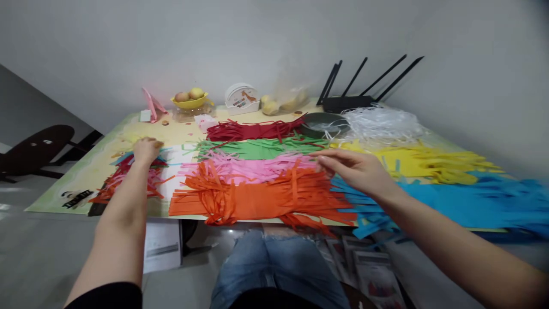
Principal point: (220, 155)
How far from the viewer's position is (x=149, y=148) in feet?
1.480

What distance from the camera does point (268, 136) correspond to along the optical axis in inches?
22.50

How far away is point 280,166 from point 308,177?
0.085 metres

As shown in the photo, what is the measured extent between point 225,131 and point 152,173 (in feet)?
1.225

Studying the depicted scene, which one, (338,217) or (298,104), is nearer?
(338,217)

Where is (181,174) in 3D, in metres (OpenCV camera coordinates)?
(-0.142, 0.090, 0.494)

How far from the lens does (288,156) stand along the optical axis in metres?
0.456

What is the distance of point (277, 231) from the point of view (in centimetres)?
46.0

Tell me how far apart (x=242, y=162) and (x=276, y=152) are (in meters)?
0.138

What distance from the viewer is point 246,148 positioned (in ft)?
1.751

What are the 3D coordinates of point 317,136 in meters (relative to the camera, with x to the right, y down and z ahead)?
(0.372, -0.097, 0.523)

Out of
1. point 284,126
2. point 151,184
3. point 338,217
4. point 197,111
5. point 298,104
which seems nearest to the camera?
point 338,217

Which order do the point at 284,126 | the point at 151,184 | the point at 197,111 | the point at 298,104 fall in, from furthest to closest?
1. the point at 197,111
2. the point at 298,104
3. the point at 284,126
4. the point at 151,184

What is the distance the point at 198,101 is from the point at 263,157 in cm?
49.3

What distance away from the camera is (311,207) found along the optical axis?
1.139 feet

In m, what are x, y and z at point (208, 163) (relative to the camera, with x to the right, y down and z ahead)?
(-0.039, 0.036, 0.462)

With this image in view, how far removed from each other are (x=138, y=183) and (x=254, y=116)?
0.647 metres

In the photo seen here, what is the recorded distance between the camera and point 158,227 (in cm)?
63.9

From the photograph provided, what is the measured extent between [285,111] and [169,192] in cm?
69.0

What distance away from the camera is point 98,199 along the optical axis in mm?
448

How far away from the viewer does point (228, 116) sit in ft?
2.437

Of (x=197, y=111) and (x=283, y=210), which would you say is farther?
(x=197, y=111)

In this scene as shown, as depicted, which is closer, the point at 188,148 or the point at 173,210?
the point at 173,210
